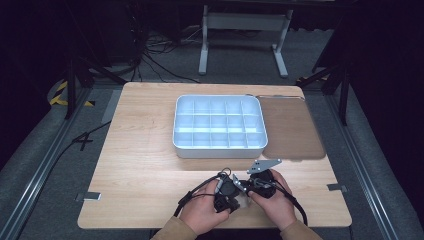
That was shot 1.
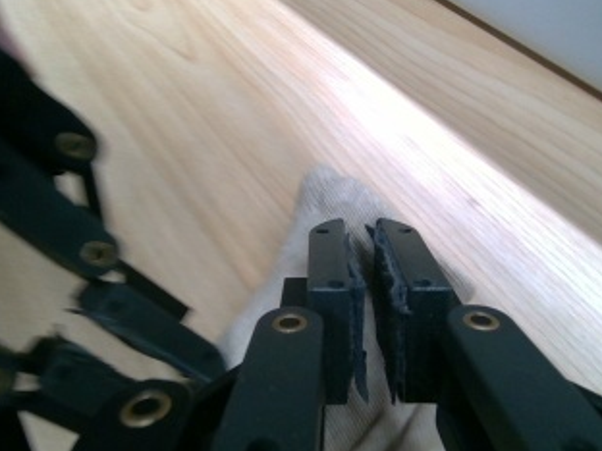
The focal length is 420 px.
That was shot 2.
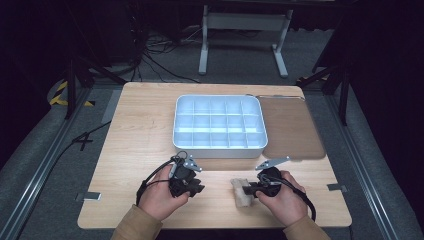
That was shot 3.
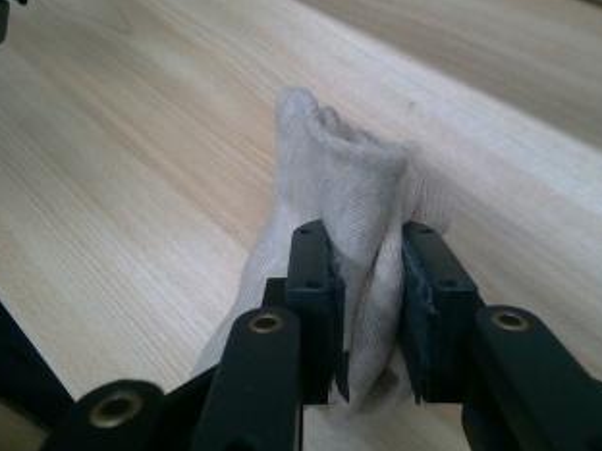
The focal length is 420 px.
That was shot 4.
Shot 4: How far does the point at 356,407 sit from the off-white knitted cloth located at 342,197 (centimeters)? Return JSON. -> {"result_cm": 5}
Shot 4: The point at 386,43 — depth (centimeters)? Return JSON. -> {"result_cm": 16}
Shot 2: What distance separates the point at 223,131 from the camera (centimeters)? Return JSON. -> {"result_cm": 17}
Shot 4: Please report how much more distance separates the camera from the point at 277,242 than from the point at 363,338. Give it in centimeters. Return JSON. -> {"result_cm": 3}
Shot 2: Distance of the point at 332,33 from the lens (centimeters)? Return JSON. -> {"result_cm": 18}
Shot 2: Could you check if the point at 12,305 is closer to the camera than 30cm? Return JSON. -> {"result": true}
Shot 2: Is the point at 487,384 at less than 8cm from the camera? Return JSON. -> {"result": true}
